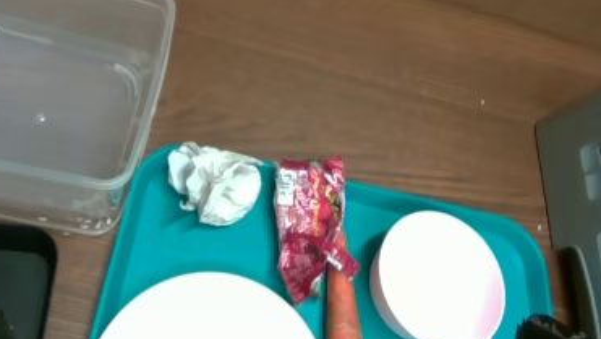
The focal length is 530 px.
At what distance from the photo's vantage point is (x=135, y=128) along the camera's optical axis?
1.550 feet

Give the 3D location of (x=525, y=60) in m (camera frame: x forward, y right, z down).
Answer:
(0.692, 0.289, -0.141)

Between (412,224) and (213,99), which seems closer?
(412,224)

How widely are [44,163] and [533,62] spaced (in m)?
0.60

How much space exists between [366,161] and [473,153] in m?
0.13

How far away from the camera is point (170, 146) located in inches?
18.27

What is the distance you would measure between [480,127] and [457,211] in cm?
12.6

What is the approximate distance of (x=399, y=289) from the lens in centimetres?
46.2

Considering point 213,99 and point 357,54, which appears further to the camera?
point 357,54

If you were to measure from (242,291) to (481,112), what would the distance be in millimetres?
366

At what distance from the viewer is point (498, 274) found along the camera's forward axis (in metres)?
0.48

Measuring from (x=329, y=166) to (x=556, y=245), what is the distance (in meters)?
0.27

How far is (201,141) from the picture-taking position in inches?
19.67

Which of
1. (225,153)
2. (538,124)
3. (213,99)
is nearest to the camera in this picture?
(225,153)

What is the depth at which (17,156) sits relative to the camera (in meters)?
0.43

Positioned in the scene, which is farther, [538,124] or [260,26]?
[538,124]

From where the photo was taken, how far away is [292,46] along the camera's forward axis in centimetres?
58.3

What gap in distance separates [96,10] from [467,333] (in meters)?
0.42

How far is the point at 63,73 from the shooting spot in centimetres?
47.8

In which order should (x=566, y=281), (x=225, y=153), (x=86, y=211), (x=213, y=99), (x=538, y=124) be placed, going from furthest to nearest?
(x=538, y=124) > (x=566, y=281) > (x=213, y=99) > (x=225, y=153) > (x=86, y=211)

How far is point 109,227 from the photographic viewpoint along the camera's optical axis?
0.43 meters

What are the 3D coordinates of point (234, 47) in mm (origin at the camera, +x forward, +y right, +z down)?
(557, -72, -130)

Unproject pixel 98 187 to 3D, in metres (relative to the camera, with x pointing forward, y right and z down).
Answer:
(0.350, -0.138, 0.012)
